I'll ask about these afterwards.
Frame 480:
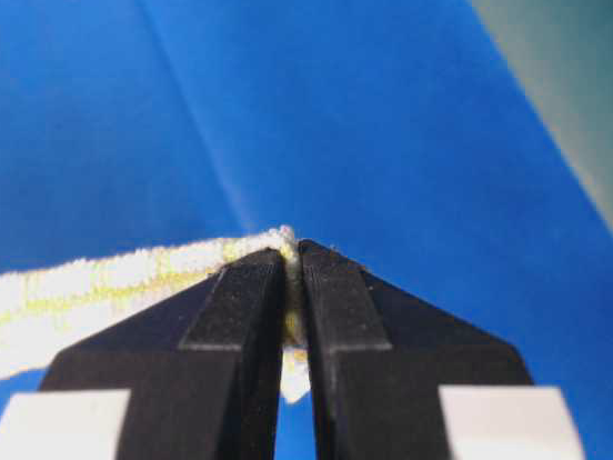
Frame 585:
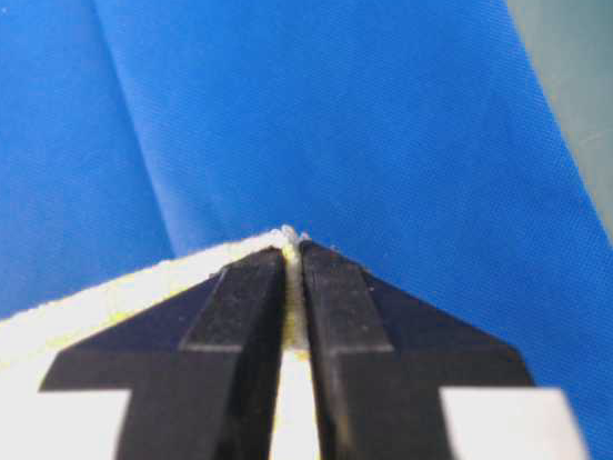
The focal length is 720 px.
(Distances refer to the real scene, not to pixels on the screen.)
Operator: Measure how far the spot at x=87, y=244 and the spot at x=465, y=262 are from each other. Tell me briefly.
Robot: They're about 5.3 inches apart.
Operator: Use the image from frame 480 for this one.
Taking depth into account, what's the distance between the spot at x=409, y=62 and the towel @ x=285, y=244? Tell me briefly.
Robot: roughly 9.0 inches
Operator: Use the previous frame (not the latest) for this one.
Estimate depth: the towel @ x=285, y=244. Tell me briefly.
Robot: It's 5.6 inches away.
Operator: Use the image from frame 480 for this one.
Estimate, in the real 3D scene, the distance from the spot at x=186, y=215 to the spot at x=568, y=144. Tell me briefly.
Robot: Around 7.1 inches, point to point.
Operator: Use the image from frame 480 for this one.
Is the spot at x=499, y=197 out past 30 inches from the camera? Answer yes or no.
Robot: No
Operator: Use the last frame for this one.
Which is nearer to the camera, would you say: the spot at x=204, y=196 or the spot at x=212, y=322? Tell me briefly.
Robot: The spot at x=212, y=322 is closest.
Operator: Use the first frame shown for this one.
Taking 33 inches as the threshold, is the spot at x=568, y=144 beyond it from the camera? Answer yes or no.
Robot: No
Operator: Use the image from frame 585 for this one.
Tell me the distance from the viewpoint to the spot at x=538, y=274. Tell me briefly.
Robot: About 10.3 inches from the camera.
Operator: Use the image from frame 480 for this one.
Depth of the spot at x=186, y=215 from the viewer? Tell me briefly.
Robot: Around 12.5 inches.
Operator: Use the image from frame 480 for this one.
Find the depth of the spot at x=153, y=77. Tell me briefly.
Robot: 13.5 inches from the camera.
